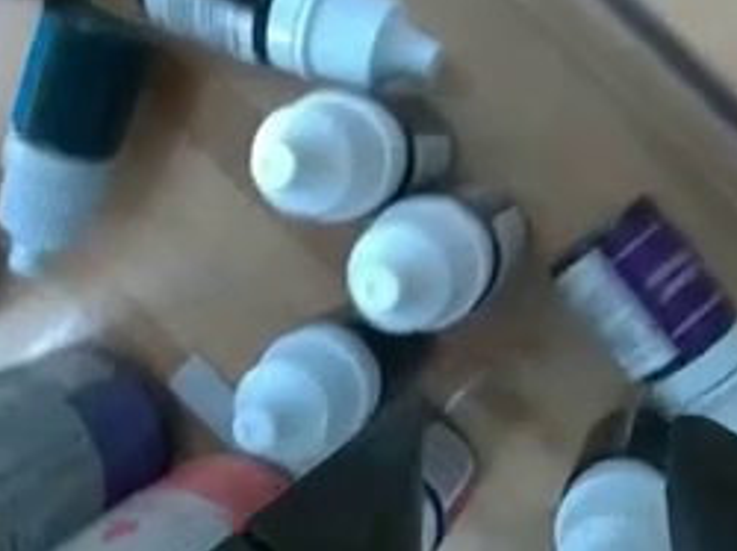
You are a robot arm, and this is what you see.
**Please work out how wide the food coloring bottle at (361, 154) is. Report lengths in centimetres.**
1.7 centimetres.

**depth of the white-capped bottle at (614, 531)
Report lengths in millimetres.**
125 millimetres.

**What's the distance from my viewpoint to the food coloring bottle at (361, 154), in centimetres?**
12.7 centimetres.

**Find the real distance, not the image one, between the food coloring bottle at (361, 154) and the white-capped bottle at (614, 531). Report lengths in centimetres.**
6.0 centimetres.

